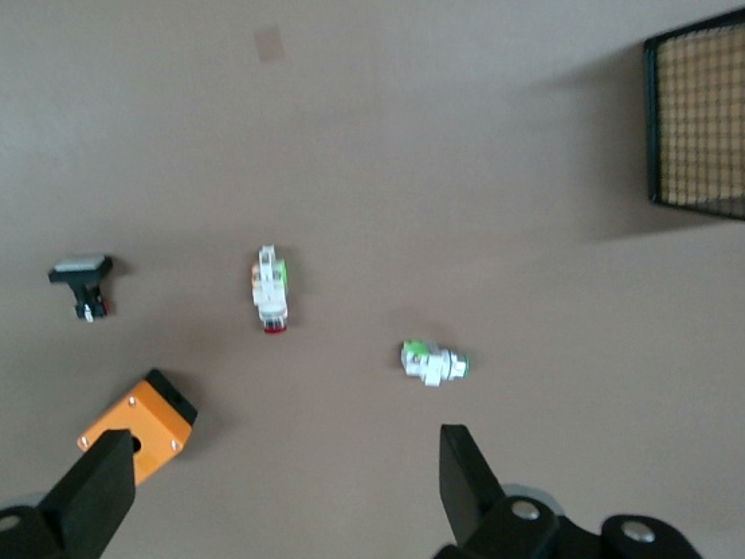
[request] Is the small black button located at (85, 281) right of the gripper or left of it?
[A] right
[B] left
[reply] [B]
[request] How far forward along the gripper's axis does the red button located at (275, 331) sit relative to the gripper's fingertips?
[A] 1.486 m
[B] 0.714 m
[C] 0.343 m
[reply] [C]
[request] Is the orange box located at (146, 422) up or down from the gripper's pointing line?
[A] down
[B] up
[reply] [A]
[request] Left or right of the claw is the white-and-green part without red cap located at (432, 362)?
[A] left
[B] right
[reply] [B]
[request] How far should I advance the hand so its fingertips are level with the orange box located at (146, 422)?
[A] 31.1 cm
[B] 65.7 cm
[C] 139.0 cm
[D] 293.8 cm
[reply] [A]
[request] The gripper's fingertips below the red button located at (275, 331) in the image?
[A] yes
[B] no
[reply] [A]
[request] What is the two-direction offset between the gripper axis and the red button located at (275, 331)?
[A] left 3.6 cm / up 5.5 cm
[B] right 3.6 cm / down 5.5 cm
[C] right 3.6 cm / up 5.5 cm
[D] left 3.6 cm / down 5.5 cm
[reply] [D]
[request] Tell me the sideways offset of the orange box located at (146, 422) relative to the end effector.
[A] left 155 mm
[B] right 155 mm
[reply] [A]
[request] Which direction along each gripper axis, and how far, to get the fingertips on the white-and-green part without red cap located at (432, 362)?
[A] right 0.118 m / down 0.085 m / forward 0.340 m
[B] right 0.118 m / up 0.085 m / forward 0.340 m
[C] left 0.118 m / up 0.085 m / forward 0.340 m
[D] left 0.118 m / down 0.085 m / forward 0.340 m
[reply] [A]
